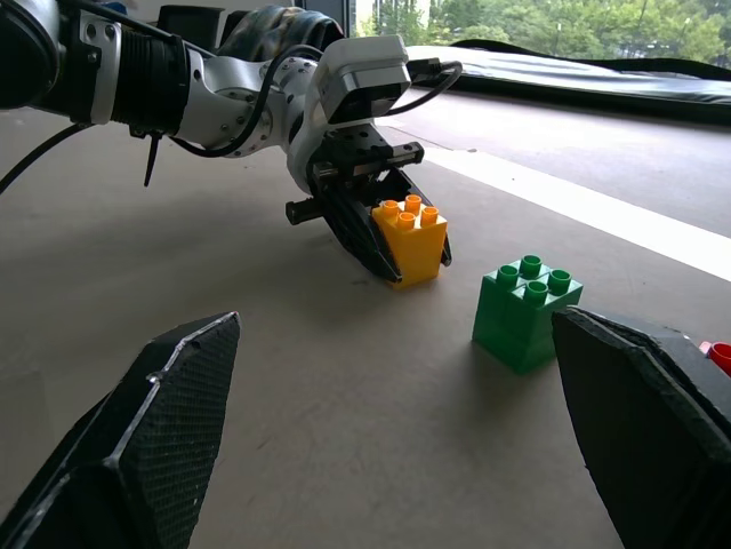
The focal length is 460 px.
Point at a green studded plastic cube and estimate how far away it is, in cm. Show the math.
Location: (521, 292)
Endpoints: (499, 360), (542, 265)
Size in pixels = sqrt((542 - 499)**2 + (360 - 265)**2) = 104 px
Actual size ~ 4.8 cm
Distance = focal length * actual size / size in pixels = 460 * 4.8 / 104 = 21.2 cm
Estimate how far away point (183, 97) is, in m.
0.29
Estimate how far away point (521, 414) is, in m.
0.19
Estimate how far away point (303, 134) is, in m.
0.29
